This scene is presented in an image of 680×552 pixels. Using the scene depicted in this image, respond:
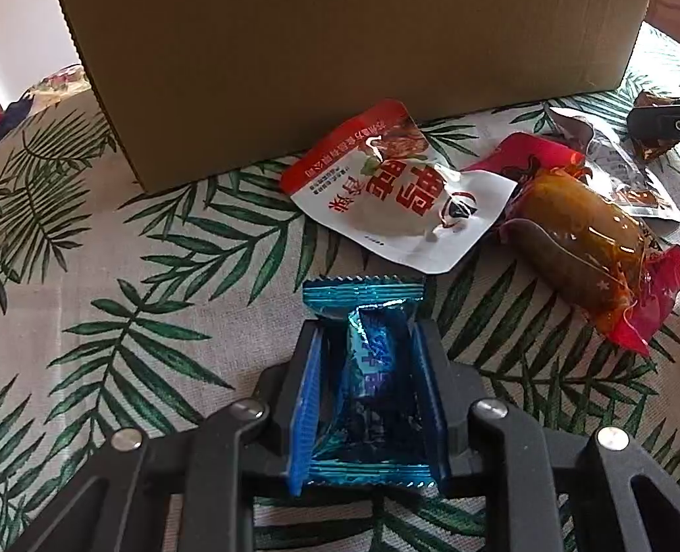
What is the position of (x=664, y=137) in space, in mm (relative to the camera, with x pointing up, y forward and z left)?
(68, 152, -170)

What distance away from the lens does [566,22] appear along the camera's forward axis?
155 mm

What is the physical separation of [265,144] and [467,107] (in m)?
0.106

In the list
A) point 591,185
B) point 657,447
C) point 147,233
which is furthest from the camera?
point 147,233

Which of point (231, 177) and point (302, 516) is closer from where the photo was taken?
point (302, 516)

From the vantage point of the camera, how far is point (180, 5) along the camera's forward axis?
109mm

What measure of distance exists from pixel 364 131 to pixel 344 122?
10mm

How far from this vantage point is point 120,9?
10.2 cm

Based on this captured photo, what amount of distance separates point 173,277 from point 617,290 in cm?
15.8

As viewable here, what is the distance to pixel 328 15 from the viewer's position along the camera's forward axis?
5.11 inches

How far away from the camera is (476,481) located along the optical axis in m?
0.068

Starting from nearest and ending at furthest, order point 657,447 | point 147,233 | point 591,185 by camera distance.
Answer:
point 657,447 < point 591,185 < point 147,233

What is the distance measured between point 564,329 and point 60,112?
1.149 ft

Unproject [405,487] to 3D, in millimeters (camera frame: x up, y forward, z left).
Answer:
(-62, 105, -18)

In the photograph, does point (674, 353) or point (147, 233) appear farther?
point (147, 233)

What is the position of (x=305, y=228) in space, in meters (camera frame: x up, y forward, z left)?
(0.019, 0.161, 0.014)

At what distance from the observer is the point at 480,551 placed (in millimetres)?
91

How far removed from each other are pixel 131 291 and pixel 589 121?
0.222m

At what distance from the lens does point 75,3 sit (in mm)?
93

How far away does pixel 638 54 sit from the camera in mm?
246

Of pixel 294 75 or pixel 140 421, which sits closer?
pixel 140 421

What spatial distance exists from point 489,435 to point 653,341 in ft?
0.320

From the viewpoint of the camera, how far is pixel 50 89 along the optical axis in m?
0.777
